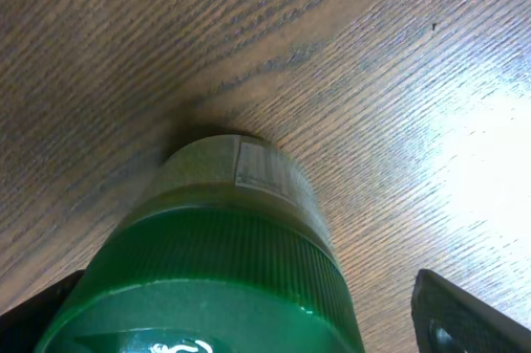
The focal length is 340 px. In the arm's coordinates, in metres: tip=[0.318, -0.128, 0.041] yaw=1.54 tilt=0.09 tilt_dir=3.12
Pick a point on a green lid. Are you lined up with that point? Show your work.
Green lid: at (209, 280)
Spot straight below the gripper: (256, 206)
Gap right in the image ≈ -0.008 m
Gap up in the image ≈ 0.025 m (measured parallel to the ground, though from here the point appears below the landing spot)
Image right, in the arm's axes = (cos(yaw), sin(yaw)) = (cos(1.54), sin(1.54)) = (0.031, 1.000)
Image up, in the arm's axes = (-sin(yaw), cos(yaw)) = (-1.000, 0.031)
Move = gap right × image right + gap up × image up = -0.008 × (0.031, 1.000) + 0.025 × (-1.000, 0.031) = (-0.025, -0.007) m
Target = tip + move = (0.318, -0.128) + (-0.025, -0.007) = (0.293, -0.135) m
Distance to move = √((-0.025)² + (-0.007)²) = 0.026 m
Lined up (within 0.02 m)? 0.026 ≥ 0.02, so no
